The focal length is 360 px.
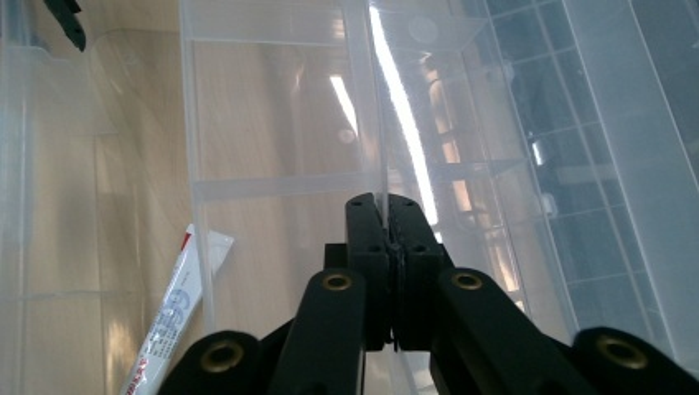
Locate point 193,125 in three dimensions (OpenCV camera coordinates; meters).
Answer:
(-0.127, -0.059, 0.292)

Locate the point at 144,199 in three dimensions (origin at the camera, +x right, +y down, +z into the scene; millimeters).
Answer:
(-153, 2, 268)

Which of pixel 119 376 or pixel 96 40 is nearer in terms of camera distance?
pixel 119 376

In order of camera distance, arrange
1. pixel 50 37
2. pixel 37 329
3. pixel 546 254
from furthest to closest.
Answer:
pixel 546 254 > pixel 50 37 > pixel 37 329

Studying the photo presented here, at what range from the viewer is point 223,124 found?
30.0 cm

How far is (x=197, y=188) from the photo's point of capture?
0.921 ft

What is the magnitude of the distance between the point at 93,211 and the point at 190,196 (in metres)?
0.07

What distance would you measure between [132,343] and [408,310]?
242 mm

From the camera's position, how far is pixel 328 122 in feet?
1.09

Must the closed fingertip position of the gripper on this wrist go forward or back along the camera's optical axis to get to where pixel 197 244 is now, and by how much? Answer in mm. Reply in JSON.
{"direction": "forward", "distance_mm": 154}

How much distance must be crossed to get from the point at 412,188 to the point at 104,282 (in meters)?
0.25

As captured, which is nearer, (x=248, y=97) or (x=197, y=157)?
(x=197, y=157)

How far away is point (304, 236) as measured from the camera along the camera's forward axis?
0.30 metres

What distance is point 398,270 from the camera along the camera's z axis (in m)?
0.08

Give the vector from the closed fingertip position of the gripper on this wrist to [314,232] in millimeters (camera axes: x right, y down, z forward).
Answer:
(-38, 23, 189)

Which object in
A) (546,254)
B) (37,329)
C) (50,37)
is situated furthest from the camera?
(546,254)

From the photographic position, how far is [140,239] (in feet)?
0.85

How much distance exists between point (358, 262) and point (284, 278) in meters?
0.22

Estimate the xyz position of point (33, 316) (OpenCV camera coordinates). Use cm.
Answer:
(-20.4, 7.7, 23.0)

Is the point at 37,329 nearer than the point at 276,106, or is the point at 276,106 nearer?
the point at 37,329

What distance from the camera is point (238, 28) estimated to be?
0.33 metres

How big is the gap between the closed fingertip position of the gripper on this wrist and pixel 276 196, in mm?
199

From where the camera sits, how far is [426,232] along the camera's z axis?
0.281 ft

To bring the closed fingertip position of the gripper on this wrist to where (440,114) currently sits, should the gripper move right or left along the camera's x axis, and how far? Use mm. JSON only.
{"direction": "right", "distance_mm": 78}

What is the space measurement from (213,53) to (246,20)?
49 millimetres

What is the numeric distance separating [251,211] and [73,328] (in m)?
0.14

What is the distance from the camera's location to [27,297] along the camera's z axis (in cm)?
23.2
